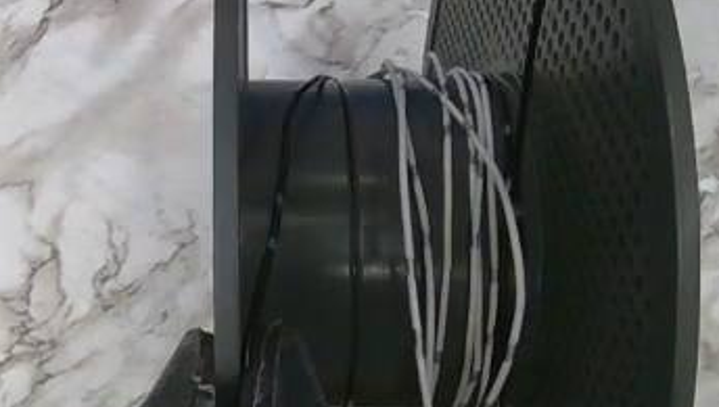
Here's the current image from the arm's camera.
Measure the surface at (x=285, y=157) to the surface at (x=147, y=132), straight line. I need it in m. Approximately 0.198 meters
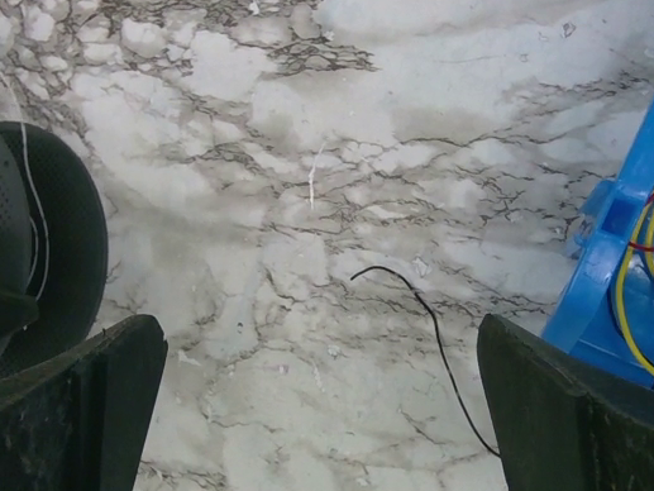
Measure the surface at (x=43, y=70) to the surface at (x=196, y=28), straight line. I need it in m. Approximately 0.128 meters
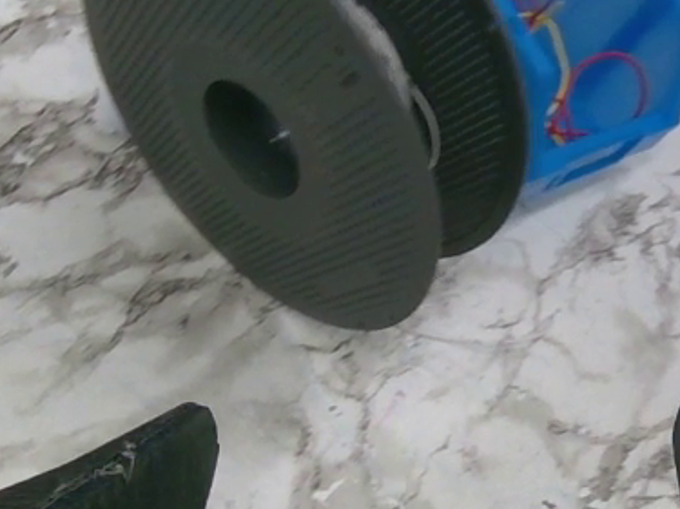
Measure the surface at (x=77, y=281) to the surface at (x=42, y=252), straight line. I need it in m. Approximately 0.021 meters
